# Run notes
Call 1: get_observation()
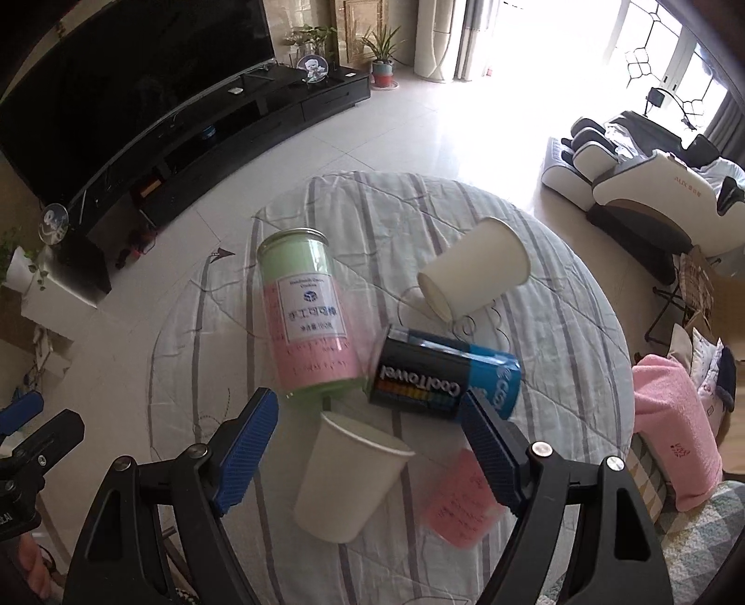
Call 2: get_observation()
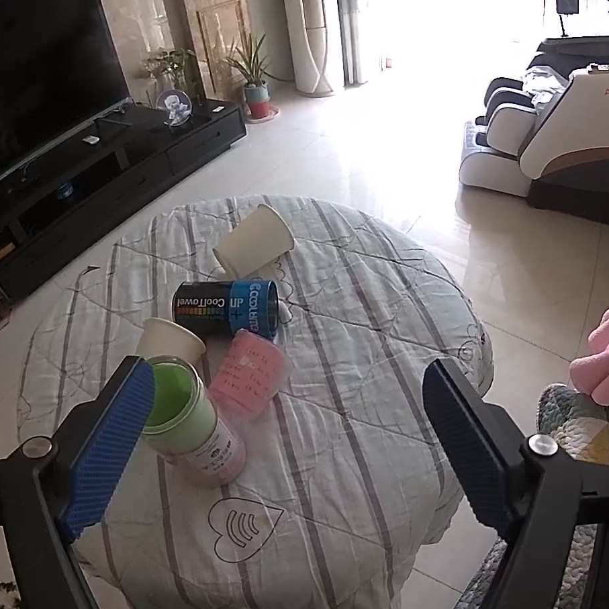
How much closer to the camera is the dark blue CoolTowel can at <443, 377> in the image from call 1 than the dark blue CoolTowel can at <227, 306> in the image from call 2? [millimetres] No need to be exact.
246 mm.

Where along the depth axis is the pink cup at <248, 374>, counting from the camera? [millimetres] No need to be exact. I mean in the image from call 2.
Roughly 370 mm.

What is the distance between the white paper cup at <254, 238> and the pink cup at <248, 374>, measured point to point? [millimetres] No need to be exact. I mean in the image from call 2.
Roughly 193 mm.

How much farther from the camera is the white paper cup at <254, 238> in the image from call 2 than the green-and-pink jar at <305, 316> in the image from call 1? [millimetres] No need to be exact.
315 mm.

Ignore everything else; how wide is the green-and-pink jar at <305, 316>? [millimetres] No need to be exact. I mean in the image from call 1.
Roughly 58 mm.

